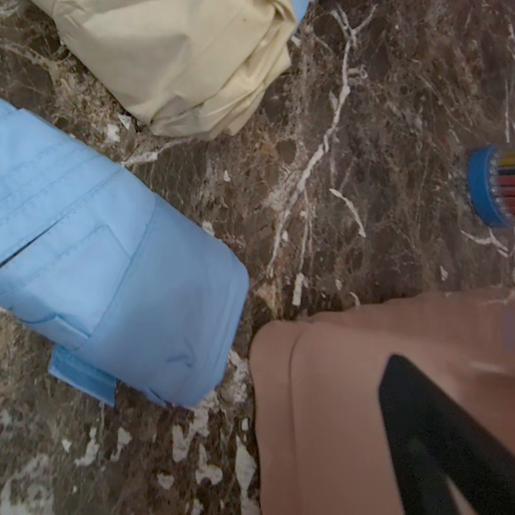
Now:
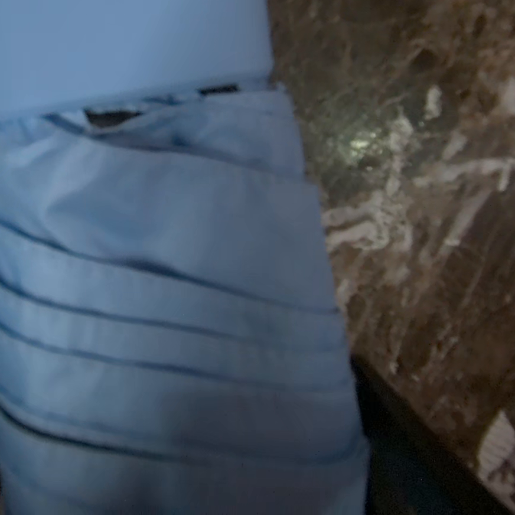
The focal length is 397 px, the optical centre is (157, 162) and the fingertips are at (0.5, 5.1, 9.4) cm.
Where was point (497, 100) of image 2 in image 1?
[105, 135]
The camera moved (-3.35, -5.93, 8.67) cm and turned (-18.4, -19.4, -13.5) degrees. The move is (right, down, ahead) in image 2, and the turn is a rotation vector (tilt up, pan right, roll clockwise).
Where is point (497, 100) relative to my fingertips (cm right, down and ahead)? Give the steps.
Match in image 1: (105, 135)
Lens distortion: small
Without the rotation = (105, 135) rotated by (18.4, 19.4, 13.5) degrees = (267, 2)
Parallax in x = 267 - 497 = -230 px
Pixels from centre = 267 - 157 = 110 px
Depth = (focal length * move right - pixels from centre * move ahead) / parallax = (397 * (-3.35) - 110 * 8.67) / (-230) = (-1329.95 - 953.7) / (-230) = -2283.65 / (-230) = 9.9 cm
Right of the camera = (x - centre x) * depth / focal length = (497 - 157) * 9.9 / 397 = 8.5 cm
Down from the camera = (y - centre y) * depth / focal length = (100 - 162) * 9.9 / 397 = -1.5 cm
Offset = (right, down, depth) - fingertips = (8.5, -1.5, 9.9) - (0.5, 5.1, 9.4) = (8.0, -6.6, 0.5) cm
Between the fingers? no
